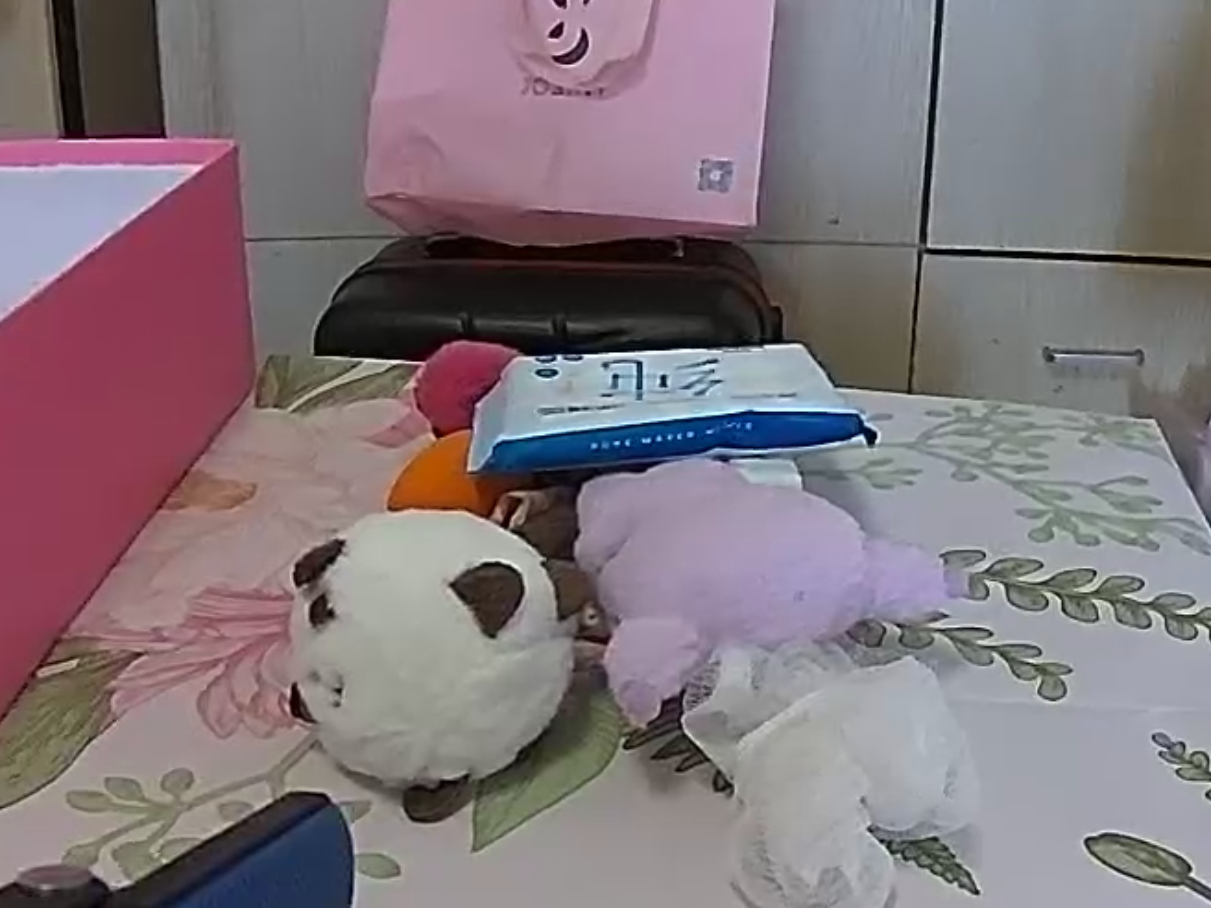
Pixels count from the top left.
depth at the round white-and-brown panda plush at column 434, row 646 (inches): 13.0
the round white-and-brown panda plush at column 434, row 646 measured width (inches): 2.8
